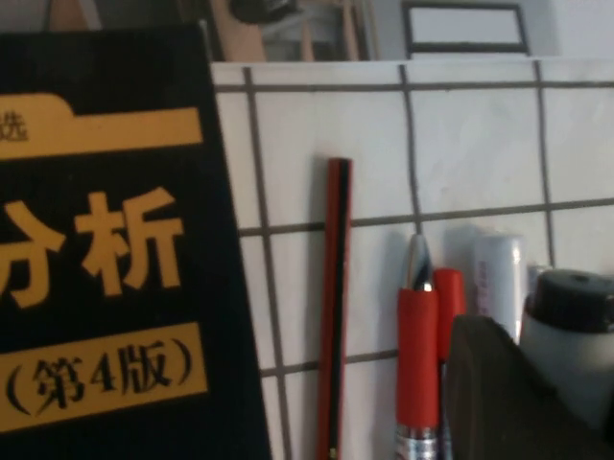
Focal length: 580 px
Input: Measure the straight-line distance from pixel column 177, row 156 to the red pencil at column 335, row 307. Measure in centimeters.
Output: The distance is about 6.4 cm.
Input: If I drew a straight line from pixel column 243, row 395 to pixel column 122, row 264, how long would it be in centimeters?
Output: approx 3.5 cm
Input: What's the distance to pixel column 444, row 201 from the camera position in centimeters?
Output: The camera is 17.0 cm from pixel column 444, row 201.
Input: Who's farther from the camera here, pixel column 122, row 264 or the red pencil at column 335, row 307?
Output: Farther: the red pencil at column 335, row 307
